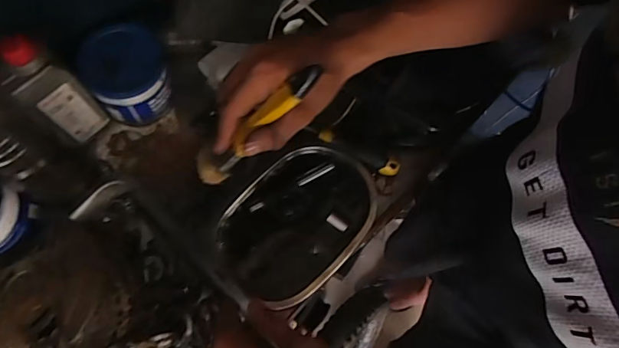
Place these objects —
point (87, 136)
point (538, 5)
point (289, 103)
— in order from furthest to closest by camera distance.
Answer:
1. point (87, 136)
2. point (538, 5)
3. point (289, 103)

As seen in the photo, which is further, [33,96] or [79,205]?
[79,205]

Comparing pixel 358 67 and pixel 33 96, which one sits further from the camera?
pixel 33 96

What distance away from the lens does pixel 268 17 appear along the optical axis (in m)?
0.598

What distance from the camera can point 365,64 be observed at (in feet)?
1.336

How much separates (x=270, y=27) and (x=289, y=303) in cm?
37.6

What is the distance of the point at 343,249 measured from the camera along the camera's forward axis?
1.761 feet

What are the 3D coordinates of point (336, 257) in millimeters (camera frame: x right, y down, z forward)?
(33, 102, 531)

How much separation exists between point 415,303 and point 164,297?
0.921 meters

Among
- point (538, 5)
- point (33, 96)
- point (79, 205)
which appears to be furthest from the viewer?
point (79, 205)

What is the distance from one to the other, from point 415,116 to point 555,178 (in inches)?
11.68

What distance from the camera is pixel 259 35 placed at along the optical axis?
24.43 inches

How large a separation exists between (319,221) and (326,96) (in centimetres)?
20.4

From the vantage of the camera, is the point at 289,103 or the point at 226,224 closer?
the point at 289,103

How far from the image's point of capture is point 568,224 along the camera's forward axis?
286mm

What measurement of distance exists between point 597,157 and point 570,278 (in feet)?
0.314

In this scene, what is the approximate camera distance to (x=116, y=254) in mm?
526

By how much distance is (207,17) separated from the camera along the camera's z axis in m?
0.567

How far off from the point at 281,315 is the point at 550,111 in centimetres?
34.9

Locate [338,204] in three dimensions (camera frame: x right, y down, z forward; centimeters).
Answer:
(3.8, 3.9, 56.1)

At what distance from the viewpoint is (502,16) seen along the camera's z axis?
16.67 inches

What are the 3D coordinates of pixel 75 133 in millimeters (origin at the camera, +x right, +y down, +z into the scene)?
(-306, -53, 569)

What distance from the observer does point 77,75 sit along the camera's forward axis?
1.690ft
